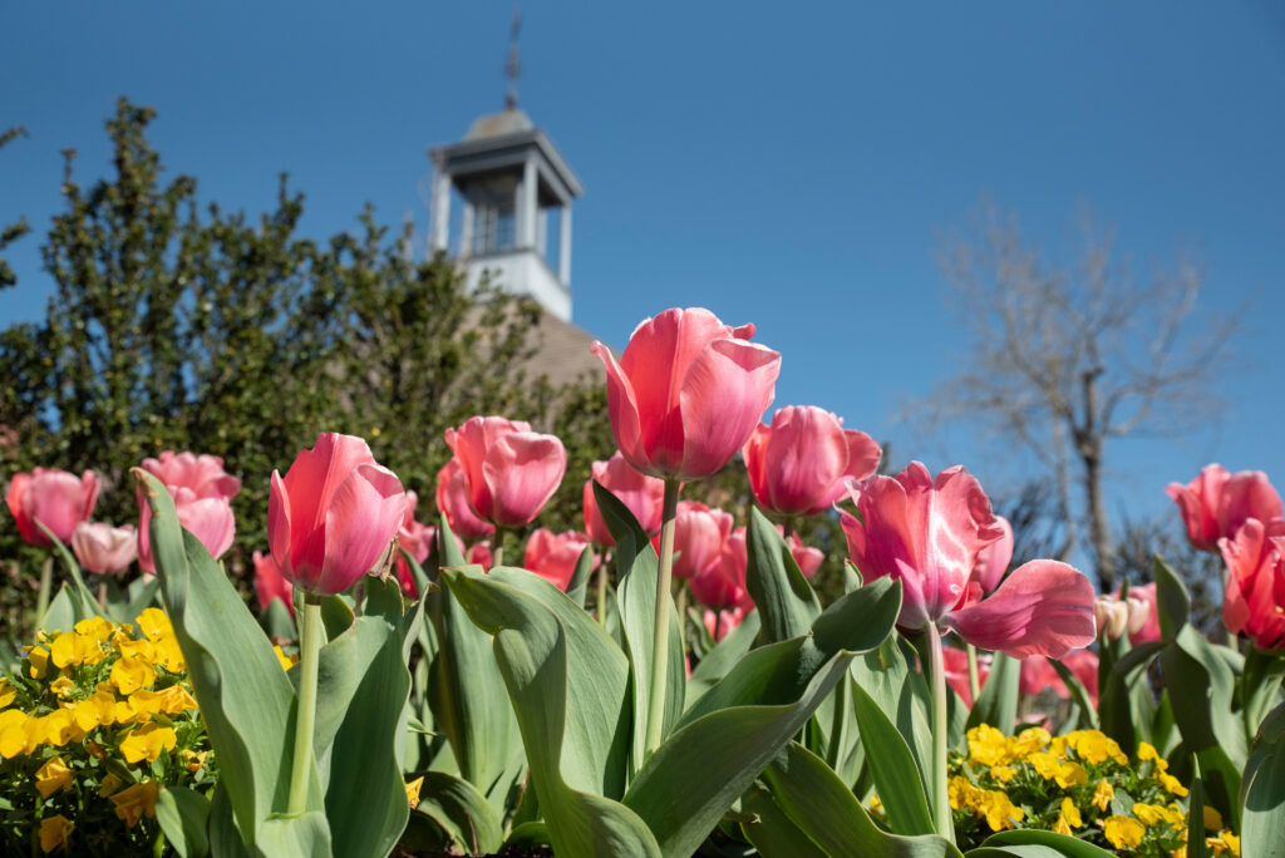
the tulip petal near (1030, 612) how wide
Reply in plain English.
I'd estimate 3.5 cm.
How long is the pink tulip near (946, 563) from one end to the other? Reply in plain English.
Probably 10.5 cm.
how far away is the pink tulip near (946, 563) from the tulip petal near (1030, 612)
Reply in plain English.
Best guess: 4.0 cm.
